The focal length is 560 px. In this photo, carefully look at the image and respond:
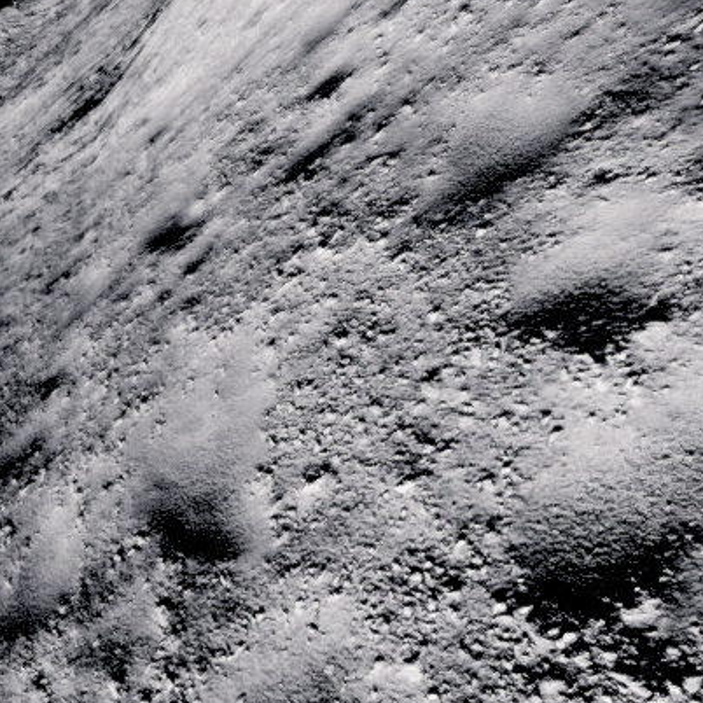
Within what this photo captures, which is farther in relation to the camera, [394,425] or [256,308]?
[256,308]

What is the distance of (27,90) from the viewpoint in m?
37.8

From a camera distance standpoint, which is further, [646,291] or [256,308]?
[256,308]

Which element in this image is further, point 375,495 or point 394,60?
point 394,60

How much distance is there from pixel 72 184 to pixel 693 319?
44.7 ft

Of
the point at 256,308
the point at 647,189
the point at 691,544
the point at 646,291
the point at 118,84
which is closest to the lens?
the point at 691,544

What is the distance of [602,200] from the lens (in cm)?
246

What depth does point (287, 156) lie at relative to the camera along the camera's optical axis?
5.31 metres

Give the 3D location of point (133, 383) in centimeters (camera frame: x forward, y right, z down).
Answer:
(476, -169, 30)

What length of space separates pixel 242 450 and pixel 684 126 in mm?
2728

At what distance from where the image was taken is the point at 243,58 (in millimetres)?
8180

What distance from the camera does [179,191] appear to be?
7.03 meters

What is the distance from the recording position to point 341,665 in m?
2.09

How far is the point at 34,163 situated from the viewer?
63.2ft

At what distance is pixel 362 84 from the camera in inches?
195

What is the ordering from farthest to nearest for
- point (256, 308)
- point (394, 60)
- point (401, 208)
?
point (394, 60), point (256, 308), point (401, 208)

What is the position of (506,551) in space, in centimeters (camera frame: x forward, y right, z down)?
(189, 56, 72)

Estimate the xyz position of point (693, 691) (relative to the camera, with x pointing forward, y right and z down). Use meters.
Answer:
(1.31, 0.93, 0.93)

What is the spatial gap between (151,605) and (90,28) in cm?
3861

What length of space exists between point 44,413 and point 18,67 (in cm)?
5395

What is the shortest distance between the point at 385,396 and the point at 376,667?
47.8 inches

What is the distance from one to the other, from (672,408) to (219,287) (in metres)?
3.64

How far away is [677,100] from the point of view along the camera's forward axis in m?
2.47
